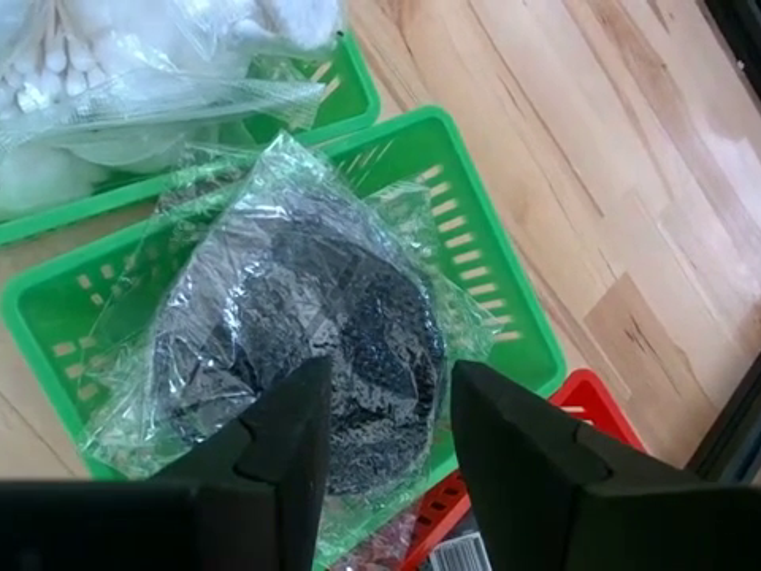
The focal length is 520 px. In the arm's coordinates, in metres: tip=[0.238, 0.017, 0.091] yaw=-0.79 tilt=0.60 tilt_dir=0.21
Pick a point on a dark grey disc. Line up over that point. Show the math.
Dark grey disc: at (309, 332)
Spot straight below the gripper: (334, 370)
Offset right in the picture ≈ -0.008 m
Offset up in the picture ≈ 0.011 m
Picture right, in the arm's axes = (cos(yaw), sin(yaw)) = (cos(-0.79), sin(-0.79)) = (0.704, -0.710)
Picture up, in the arm's axes = (-sin(yaw), cos(yaw)) = (0.710, 0.704)
Move = offset right * picture right + offset up * picture up = -0.008 * (0.704, -0.710) + 0.011 * (0.710, 0.704) = (0.002, 0.013) m
New position = tip + move = (0.238, 0.017) + (0.002, 0.013) = (0.240, 0.030) m
Distance to move = sqrt(0.002^2 + 0.013^2) = 0.013 m
Lined up before moving (within 0.02 m)? 0.013 < 0.02, so yes
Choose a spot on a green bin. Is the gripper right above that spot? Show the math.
Green bin: at (501, 286)
Spot straight below the gripper: (334, 370)
Offset right in the picture ≈ 0.073 m
Offset up in the picture ≈ 0.030 m
Picture right, in the arm's axes = (cos(yaw), sin(yaw)) = (cos(-0.79), sin(-0.79)) = (0.704, -0.710)
Picture up, in the arm's axes = (-sin(yaw), cos(yaw)) = (0.710, 0.704)
Move = offset right * picture right + offset up * picture up = 0.073 * (0.704, -0.710) + 0.030 * (0.710, 0.704) = (0.073, -0.031) m
New position = tip + move = (0.238, 0.017) + (0.073, -0.031) = (0.311, -0.014) m
Distance to move = sqrt(0.073^2 + (-0.031)^2) = 0.079 m
Lined up (within 0.02 m)? 0.079 >= 0.02, so no
